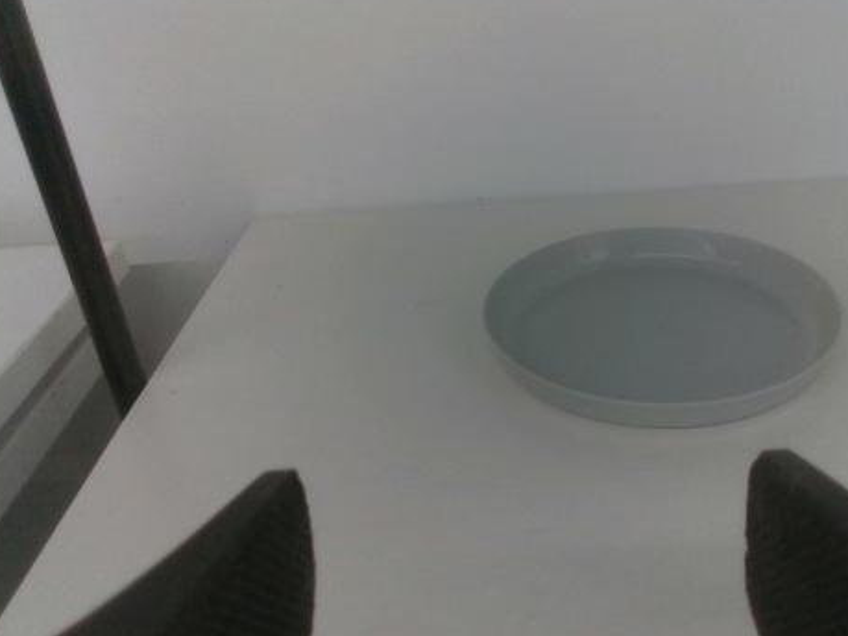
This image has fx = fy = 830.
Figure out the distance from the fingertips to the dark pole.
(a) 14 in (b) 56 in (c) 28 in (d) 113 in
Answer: a
